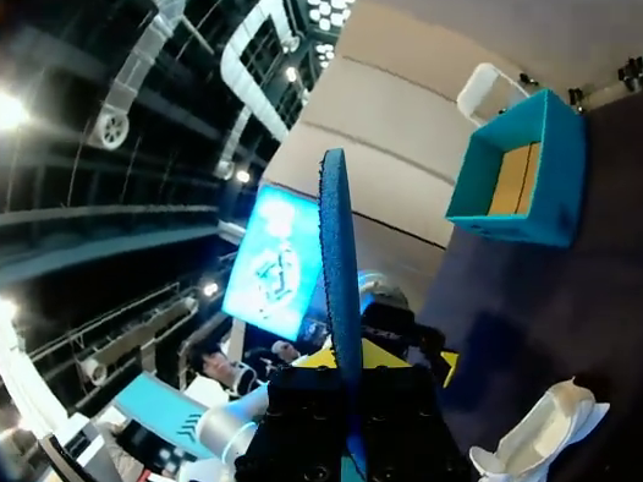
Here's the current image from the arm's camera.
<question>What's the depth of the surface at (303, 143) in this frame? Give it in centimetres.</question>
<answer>That's 208.5 centimetres.</answer>
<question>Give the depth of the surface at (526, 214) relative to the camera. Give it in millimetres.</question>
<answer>Around 315 millimetres.</answer>
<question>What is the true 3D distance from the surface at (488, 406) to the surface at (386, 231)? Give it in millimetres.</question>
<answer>Approximately 1654 millimetres.</answer>
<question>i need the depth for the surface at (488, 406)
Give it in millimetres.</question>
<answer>It's 368 millimetres away.</answer>
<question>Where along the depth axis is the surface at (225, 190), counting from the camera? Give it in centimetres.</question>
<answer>Somewhere near 584.4 centimetres.</answer>
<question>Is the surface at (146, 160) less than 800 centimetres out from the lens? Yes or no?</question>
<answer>Yes</answer>
